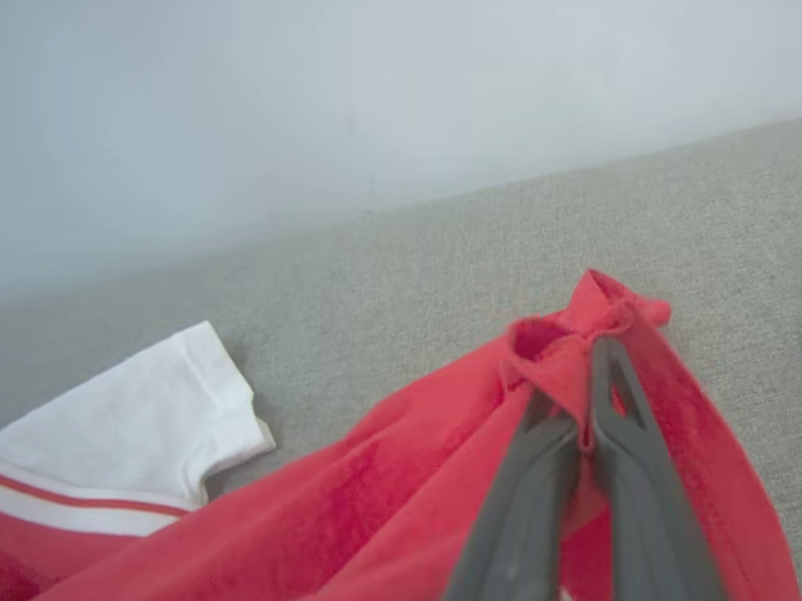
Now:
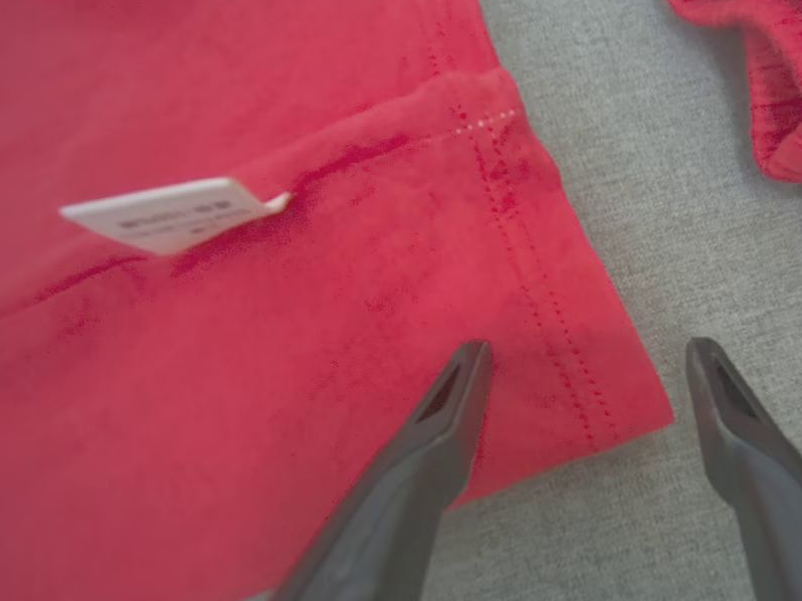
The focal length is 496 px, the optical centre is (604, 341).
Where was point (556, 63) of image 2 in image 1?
[740, 410]
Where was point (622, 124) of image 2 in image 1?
[793, 460]
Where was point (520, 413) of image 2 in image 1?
out of view
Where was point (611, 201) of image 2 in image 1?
[791, 524]
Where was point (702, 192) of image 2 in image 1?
out of view
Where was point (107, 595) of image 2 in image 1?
out of view
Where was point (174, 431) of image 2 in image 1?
out of view
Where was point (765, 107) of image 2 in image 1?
out of view
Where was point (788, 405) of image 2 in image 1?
out of view
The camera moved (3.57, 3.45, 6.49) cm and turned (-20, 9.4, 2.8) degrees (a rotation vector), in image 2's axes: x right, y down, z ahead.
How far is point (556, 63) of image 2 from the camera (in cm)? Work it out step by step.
Match in image 1: (740, 410)
Lens distortion: small
Corrected for the turn = (740, 410) rotated by (20, -9.4, -2.8) degrees = (655, 230)
Parallax in y = 230 - 63 = 167 px
Pixels from centre = 230 - 341 = -111 px
Depth = (focal length * move down - pixels from centre * move ahead) / parallax = (496 * 3.45 - (-111) * 6.49) / 167 = (1711.2 - (-720.39)) / 167 = 2431.59 / 167 = 14.6 cm
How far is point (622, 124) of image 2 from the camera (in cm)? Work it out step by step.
Match in image 1: (793, 460)
Lens distortion: small
Corrected for the turn = (793, 460) rotated by (20, -9.4, -2.8) degrees = (702, 276)
Parallax in y = 276 - 124 = 152 px
Pixels from centre = 276 - 341 = -65 px
Depth = (focal length * move down - pixels from centre * move ahead) / parallax = (496 * 3.45 - (-65) * 6.49) / 152 = (1711.2 - (-421.85)) / 152 = 2133.05 / 152 = 14.0 cm
